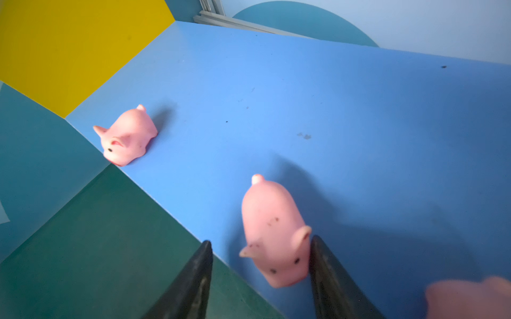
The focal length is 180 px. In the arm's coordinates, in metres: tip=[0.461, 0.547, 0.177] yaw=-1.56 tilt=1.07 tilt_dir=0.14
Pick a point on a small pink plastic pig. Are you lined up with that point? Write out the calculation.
Small pink plastic pig: at (277, 233)
Spot straight below the gripper: (254, 249)
Error right in the picture ~ 0.015 m
Error up in the picture ~ 0.004 m
Picture right, in the arm's axes = (cos(yaw), sin(yaw)) = (cos(-1.56), sin(-1.56)) = (0.011, -1.000)
Picture up, in the arm's axes = (-sin(yaw), cos(yaw)) = (1.000, 0.011)
Move = error right * picture right + error up * picture up = 0.015 * (0.011, -1.000) + 0.004 * (1.000, 0.011) = (0.004, -0.015) m
New position = tip + move = (0.461, 0.547) + (0.004, -0.015) = (0.465, 0.532) m
Length of the move = sqrt(0.004**2 + (-0.015)**2) = 0.016 m
Lined up (within 0.02 m)? 0.016 < 0.02, so yes
